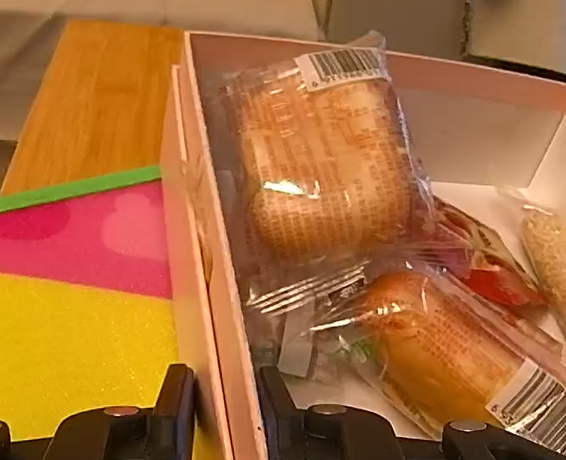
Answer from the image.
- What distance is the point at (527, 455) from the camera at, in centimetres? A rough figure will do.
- 8 cm.
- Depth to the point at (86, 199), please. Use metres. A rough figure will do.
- 0.26 m.
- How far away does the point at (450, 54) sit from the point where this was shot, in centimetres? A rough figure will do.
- 73 cm.
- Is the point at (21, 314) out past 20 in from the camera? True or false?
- False.
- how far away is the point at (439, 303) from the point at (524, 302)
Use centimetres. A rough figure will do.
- 6 cm.
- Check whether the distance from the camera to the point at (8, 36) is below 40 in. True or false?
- True.
